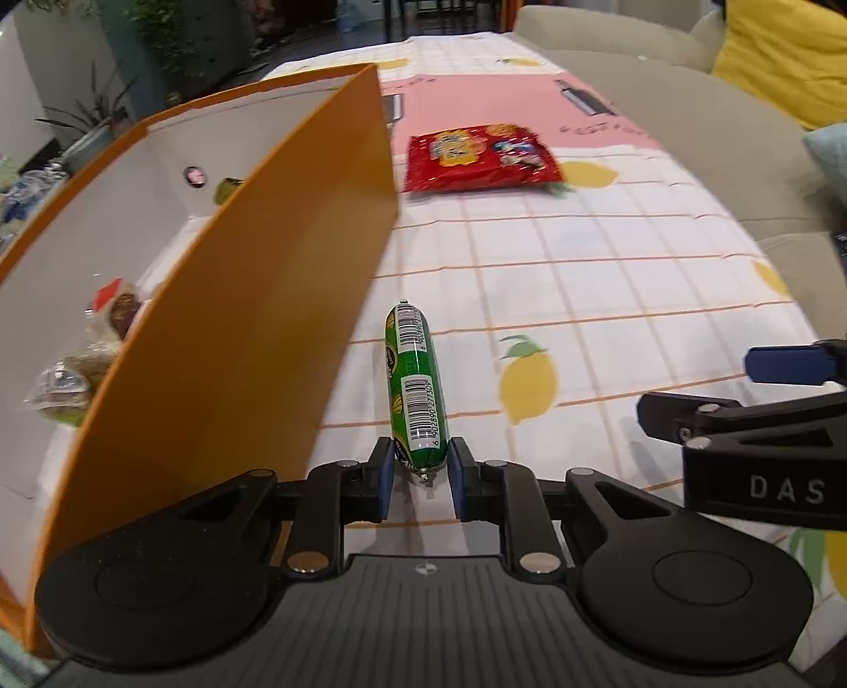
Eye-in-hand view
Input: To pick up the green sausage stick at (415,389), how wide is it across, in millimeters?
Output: 21 millimeters
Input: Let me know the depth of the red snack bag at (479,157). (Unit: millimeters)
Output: 274 millimeters
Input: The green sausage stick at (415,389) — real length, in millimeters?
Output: 83 millimeters
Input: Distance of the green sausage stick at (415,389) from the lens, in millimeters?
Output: 154 millimeters
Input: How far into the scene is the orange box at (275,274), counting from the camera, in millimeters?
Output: 128 millimeters
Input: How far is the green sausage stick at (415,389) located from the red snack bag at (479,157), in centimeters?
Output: 20.7 centimeters
